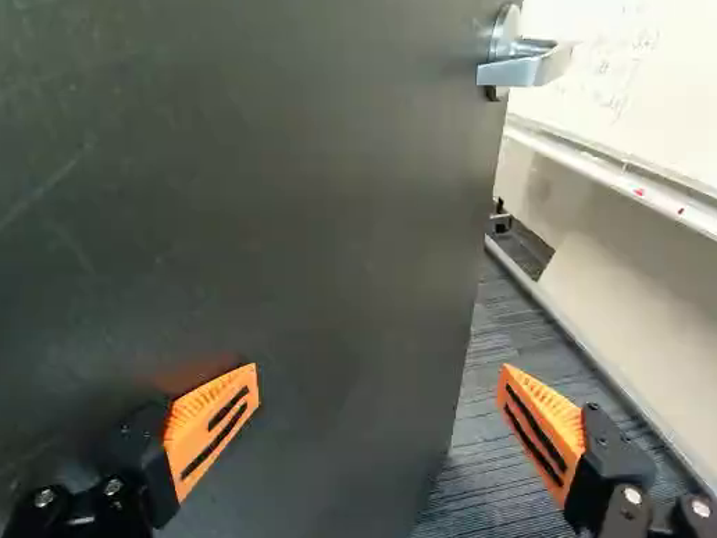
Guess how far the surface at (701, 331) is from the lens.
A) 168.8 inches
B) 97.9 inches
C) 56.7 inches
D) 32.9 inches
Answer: D) 32.9 inches
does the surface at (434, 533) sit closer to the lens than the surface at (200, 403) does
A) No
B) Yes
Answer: A) No
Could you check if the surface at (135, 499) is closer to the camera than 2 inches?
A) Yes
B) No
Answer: B) No
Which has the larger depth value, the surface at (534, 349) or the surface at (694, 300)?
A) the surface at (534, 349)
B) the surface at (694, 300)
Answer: A) the surface at (534, 349)
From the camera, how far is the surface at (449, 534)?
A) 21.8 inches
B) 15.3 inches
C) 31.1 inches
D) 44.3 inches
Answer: C) 31.1 inches
